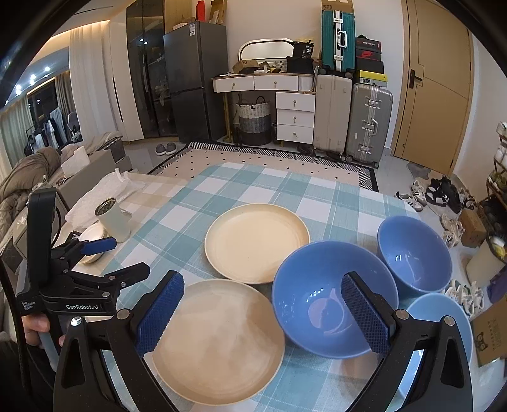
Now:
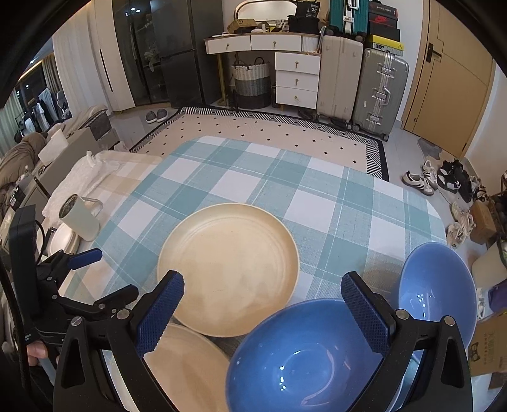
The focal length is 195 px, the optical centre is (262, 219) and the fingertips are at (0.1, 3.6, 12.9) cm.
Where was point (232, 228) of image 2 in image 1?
[259, 219]
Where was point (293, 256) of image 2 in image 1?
[306, 236]
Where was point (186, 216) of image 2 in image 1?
[222, 213]
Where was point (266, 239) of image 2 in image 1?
[284, 227]
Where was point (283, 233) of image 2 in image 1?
[297, 220]
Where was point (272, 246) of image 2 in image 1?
[288, 232]
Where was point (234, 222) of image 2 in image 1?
[260, 216]
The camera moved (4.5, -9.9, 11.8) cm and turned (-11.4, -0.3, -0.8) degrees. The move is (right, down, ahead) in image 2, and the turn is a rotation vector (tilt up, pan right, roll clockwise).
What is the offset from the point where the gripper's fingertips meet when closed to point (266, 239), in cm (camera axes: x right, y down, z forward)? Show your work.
Match in image 1: (284, 227)
Lens distortion: small
Without the rotation = (284, 227) rotated by (11.4, 0.3, 0.8) degrees = (285, 188)
Parallax in y = 188 − 239 = -51 px
Pixels from centre = 188 − 219 = -31 px
Depth = (focal length × move down − pixels from centre × move ahead) / parallax = (195 × (-9.9) − (-31) × 11.8) / (-51) = (-1930.5 − (-365.8)) / (-51) = -1564.7 / (-51) = 30.7 cm
Right of the camera = (x − centre x) × depth / focal length = (266 − 262) × 30.7 / 195 = 0.6 cm
Down from the camera = (y − centre y) × depth / focal length = (239 − 219) × 30.7 / 195 = 3.1 cm
From the fingertips = (right, down, depth) − fingertips = (0.6, 3.1, 30.7) − (0.1, 3.6, 12.9) = (0.5, -0.5, 17.8) cm
Would the fingertips close on that exact spot? no
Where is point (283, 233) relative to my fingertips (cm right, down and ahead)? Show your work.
Match in image 1: (297, 220)
Lens distortion: small
Without the rotation = (297, 220) rotated by (11.4, 0.3, 0.8) degrees = (299, 181)
Parallax in y = 181 − 233 = -52 px
Pixels from centre = 181 − 219 = -38 px
Depth = (focal length × move down − pixels from centre × move ahead) / parallax = (195 × (-9.9) − (-38) × 11.8) / (-52) = (-1930.5 − (-448.4)) / (-52) = -1482.1 / (-52) = 28.5 cm
Right of the camera = (x − centre x) × depth / focal length = (283 − 262) × 28.5 / 195 = 3.1 cm
Down from the camera = (y − centre y) × depth / focal length = (233 − 219) × 28.5 / 195 = 2.0 cm
From the fingertips = (right, down, depth) − fingertips = (3.1, 2.0, 28.5) − (0.1, 3.6, 12.9) = (3.0, -1.6, 15.6) cm
Would the fingertips close on that exact spot? no
